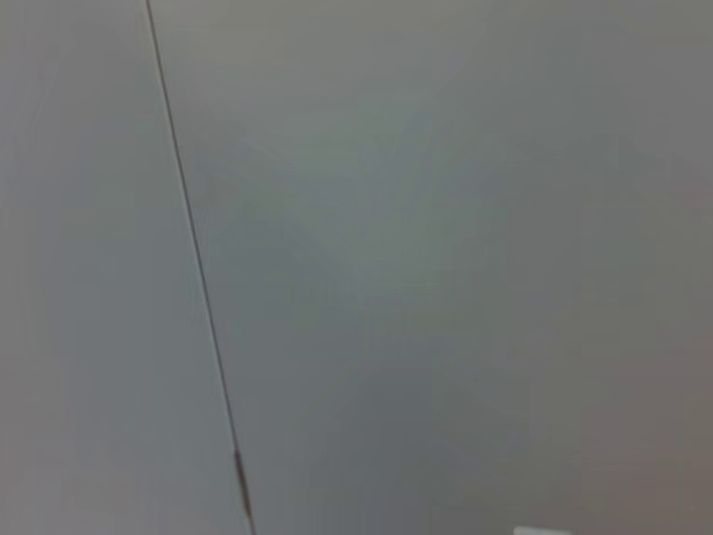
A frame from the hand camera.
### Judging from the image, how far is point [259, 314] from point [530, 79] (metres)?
I'd say 0.232 metres.

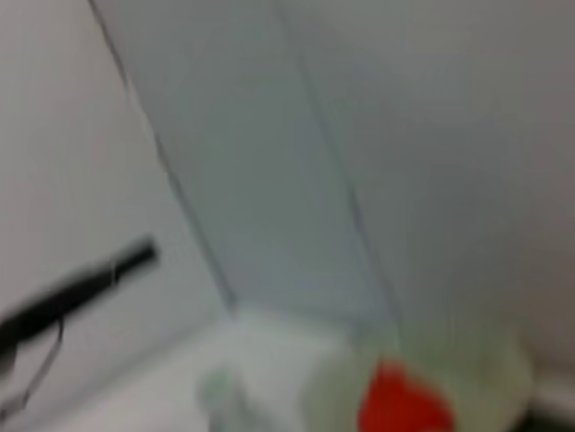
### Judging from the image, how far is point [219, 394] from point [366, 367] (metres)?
I'd say 0.252 metres.

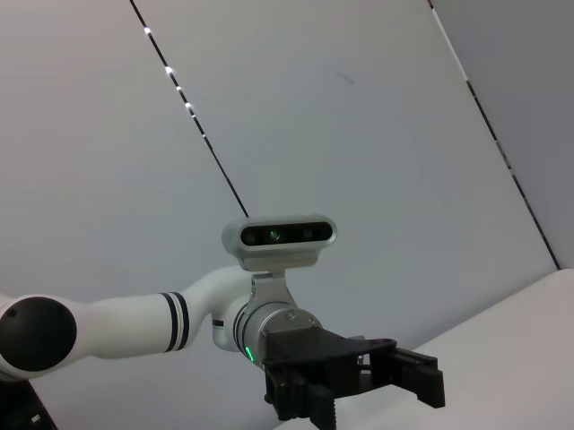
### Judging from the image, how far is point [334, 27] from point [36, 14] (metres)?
I'd say 0.408 metres.

